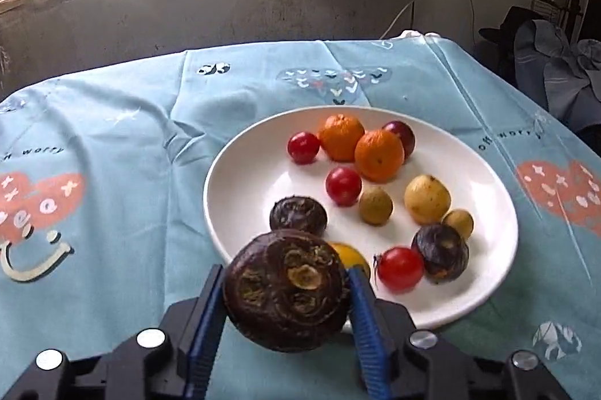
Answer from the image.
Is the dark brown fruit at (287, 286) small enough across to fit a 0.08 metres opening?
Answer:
Yes
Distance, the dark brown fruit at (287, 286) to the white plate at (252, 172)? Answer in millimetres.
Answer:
The distance is about 211 millimetres.
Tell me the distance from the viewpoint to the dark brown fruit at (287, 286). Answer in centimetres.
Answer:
The camera is 10.5 centimetres from the dark brown fruit at (287, 286).
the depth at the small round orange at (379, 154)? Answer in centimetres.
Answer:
About 29.7 centimetres from the camera.
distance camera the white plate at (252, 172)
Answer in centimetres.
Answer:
31.0 centimetres from the camera.
